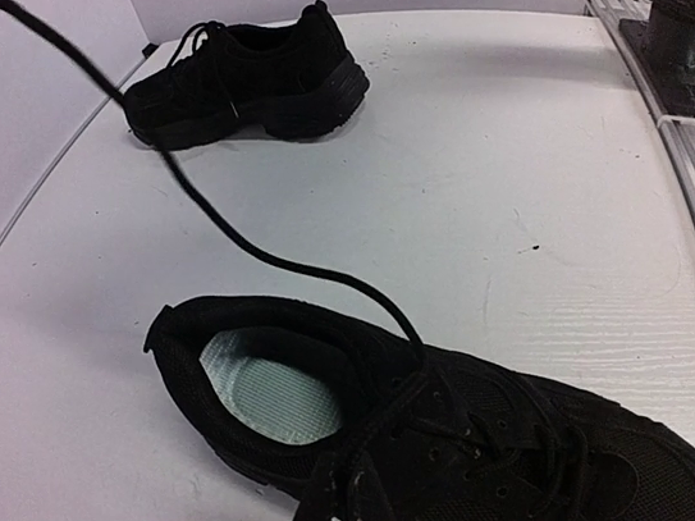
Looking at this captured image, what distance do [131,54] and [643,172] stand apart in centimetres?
79.4

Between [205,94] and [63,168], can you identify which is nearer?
[205,94]

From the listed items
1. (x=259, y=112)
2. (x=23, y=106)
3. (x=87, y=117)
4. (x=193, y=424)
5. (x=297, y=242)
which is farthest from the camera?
(x=87, y=117)

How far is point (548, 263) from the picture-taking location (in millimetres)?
273

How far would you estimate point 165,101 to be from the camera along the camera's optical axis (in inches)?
15.62

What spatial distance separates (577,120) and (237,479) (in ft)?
1.297

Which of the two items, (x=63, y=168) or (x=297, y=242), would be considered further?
(x=63, y=168)

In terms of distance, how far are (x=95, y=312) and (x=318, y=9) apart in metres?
0.317

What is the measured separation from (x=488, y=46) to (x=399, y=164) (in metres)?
0.228

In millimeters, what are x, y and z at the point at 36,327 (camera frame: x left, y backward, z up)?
(285, -328, -64)

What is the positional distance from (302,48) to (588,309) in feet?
0.972

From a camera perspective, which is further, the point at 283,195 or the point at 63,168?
the point at 63,168

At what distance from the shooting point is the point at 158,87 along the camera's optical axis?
15.66 inches

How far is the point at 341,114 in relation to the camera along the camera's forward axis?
37.4 centimetres

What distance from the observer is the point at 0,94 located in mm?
428

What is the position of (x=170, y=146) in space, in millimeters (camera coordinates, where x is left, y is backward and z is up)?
(190, -431, 121)

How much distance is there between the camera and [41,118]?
0.504 metres

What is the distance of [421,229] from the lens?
31.0 cm

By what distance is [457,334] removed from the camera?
0.258 meters

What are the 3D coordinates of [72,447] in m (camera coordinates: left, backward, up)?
(0.199, -0.254, -0.137)

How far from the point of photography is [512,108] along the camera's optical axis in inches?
14.69

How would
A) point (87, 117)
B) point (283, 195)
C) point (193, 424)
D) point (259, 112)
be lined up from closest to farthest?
point (193, 424) → point (283, 195) → point (259, 112) → point (87, 117)

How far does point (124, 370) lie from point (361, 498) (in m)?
0.272
